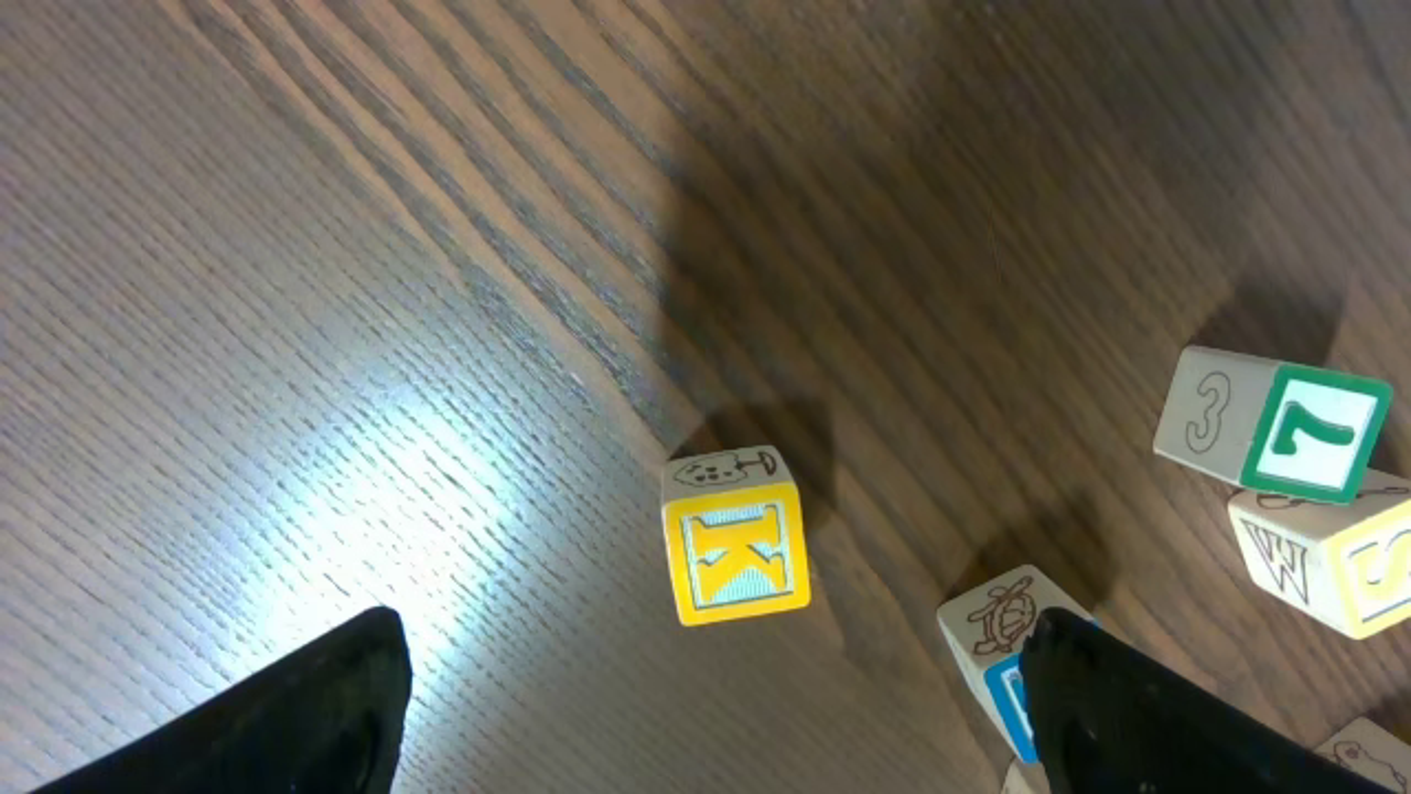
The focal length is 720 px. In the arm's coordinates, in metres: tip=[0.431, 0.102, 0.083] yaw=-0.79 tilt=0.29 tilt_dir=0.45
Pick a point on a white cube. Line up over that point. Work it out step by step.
White cube: pixel (1326, 552)
Going straight down, the gripper lands at: (679, 506)
Error right in the image ≈ 0.153 m
Error up in the image ≈ -0.015 m
Image right, in the arm's axes = (cos(yaw), sin(yaw)) = (cos(-0.79), sin(-0.79)) = (0.704, -0.710)
Image up, in the arm's axes = (-sin(yaw), cos(yaw)) = (0.710, 0.704)
Move = error right × image right + error up × image up = 0.153 × (0.704, -0.710) + (-0.015) × (0.710, 0.704) = (0.097, -0.119) m
New position = tip + move = (0.431, 0.102) + (0.097, -0.119) = (0.528, -0.017) m
Distance to move = √(0.097² + (-0.119)²) = 0.154 m
Lined up before moving (within 0.02 m)? 0.154 ≥ 0.02, so no
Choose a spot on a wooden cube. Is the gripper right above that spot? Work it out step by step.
Wooden cube: pixel (733, 517)
Going straight down, the gripper lands at: (679, 506)
Error right in the image ≈ 0.011 m
Error up in the image ≈ -0.003 m
Image right, in the arm's axes = (cos(yaw), sin(yaw)) = (cos(-0.79), sin(-0.79)) = (0.704, -0.710)
Image up, in the arm's axes = (-sin(yaw), cos(yaw)) = (0.710, 0.704)
Move = error right × image right + error up × image up = 0.011 × (0.704, -0.710) + (-0.003) × (0.710, 0.704) = (0.006, -0.010) m
New position = tip + move = (0.431, 0.102) + (0.006, -0.010) = (0.437, 0.092) m
Distance to move = √(0.006² + (-0.010)²) = 0.012 m
Lined up (within 0.02 m)? 0.012 < 0.02, so yes
